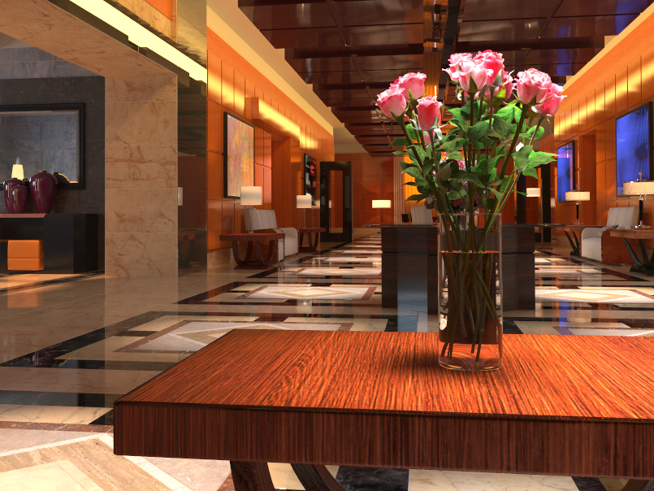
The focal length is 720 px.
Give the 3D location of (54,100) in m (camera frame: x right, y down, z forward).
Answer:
(-4.23, -2.24, 10.98)

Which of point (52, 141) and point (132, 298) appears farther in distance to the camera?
point (52, 141)

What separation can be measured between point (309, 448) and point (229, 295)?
6.45 meters

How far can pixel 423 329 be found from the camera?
5213 millimetres

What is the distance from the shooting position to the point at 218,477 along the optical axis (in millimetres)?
2300

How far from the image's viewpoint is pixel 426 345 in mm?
1591

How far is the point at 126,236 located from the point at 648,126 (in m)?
8.12

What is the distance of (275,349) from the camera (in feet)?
5.10

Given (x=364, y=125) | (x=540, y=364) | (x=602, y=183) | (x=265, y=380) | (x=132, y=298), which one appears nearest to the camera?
(x=265, y=380)

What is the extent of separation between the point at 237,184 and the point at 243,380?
11716mm

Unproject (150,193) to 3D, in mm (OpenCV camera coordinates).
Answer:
(-2400, -714, 9738)

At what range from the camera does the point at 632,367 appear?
137 centimetres

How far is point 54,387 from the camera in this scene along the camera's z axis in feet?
11.4

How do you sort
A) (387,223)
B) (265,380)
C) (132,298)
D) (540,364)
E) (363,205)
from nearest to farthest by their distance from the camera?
(265,380)
(540,364)
(387,223)
(132,298)
(363,205)

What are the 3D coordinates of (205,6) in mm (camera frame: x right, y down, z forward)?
(-1861, -3662, 10842)

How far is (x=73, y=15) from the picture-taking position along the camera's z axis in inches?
264

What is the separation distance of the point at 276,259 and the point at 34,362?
8.04 meters

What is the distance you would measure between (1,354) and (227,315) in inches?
79.3

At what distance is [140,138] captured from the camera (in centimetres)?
972

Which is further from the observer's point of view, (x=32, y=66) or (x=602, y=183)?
(x=602, y=183)

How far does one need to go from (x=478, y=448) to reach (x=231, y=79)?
12.1 m

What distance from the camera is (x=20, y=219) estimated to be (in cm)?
1074

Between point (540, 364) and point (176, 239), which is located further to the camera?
point (176, 239)
